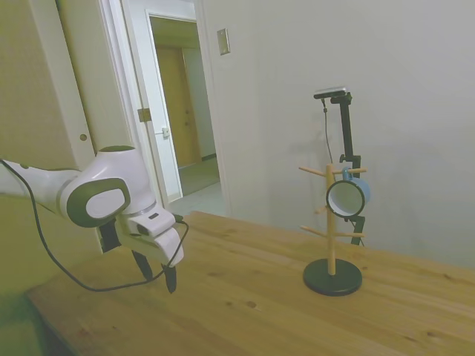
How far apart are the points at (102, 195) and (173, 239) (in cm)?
16.9
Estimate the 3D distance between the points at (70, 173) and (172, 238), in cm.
23.8
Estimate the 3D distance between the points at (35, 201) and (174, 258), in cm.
28.7
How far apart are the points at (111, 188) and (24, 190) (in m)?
0.16
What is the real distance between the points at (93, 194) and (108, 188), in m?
0.03
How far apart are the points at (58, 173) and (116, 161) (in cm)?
12.9
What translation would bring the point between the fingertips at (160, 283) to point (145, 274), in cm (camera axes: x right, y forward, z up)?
-4.1, 0.8, 2.1
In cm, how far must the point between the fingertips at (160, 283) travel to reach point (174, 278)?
6.2
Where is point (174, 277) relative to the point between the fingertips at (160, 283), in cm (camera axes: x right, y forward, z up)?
4.2, -4.0, 3.0
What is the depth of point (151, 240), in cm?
62.1
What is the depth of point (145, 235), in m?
0.60
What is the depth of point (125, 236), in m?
0.69
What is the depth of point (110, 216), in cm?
52.9
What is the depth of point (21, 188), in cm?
52.4
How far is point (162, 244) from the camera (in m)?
0.58
